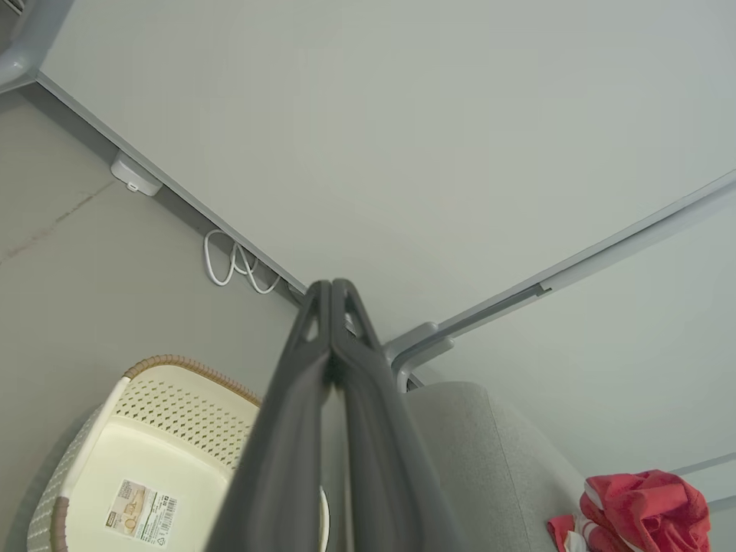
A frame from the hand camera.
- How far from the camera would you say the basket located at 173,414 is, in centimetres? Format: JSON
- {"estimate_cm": 49.5}
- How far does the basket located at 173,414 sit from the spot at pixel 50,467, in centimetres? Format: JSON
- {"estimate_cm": 14.4}
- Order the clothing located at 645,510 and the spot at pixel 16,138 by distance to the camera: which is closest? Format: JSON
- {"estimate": "clothing located at 645,510"}
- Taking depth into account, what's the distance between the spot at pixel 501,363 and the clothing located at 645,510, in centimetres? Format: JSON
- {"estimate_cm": 58.7}
